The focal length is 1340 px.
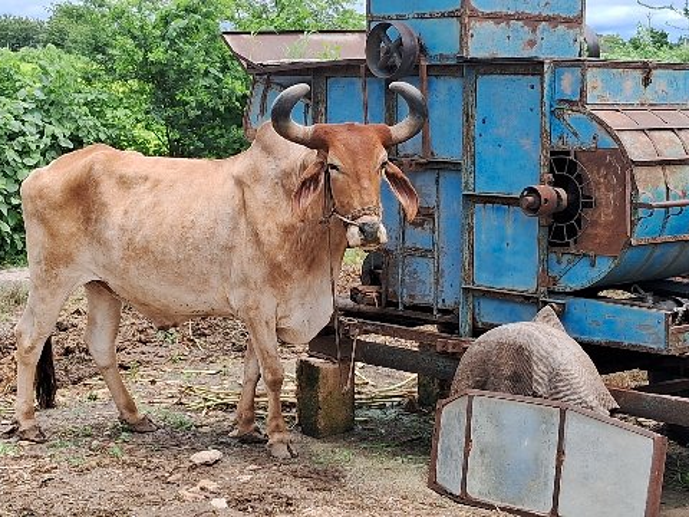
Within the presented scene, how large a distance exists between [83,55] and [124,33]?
216 cm

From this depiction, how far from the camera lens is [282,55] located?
9.67m

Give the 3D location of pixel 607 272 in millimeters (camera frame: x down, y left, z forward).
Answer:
(71, -1372, 6988)

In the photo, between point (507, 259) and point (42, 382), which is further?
point (42, 382)

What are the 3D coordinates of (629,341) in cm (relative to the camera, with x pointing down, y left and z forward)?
(43, -148, 696)

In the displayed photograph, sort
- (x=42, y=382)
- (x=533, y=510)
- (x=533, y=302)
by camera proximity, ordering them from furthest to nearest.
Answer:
1. (x=42, y=382)
2. (x=533, y=302)
3. (x=533, y=510)

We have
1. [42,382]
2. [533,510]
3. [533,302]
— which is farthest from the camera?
[42,382]

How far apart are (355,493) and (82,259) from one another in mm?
2476

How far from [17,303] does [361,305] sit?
499cm

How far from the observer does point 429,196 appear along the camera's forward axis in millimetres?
7840

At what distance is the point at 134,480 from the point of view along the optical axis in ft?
24.7

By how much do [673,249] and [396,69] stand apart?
186cm

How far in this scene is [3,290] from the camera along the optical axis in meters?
12.5

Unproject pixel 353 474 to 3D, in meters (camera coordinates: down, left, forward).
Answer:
(1.23, -0.05, 7.61)

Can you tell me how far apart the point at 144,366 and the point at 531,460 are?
4886mm

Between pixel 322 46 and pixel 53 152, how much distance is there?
631 centimetres

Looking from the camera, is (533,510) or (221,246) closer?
(533,510)

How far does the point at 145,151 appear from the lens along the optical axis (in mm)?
16094

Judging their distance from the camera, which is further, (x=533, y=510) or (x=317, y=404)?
(x=317, y=404)

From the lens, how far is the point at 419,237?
795 cm

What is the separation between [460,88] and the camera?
24.8 feet

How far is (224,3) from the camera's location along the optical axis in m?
15.7

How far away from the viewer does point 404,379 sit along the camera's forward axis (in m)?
10.1
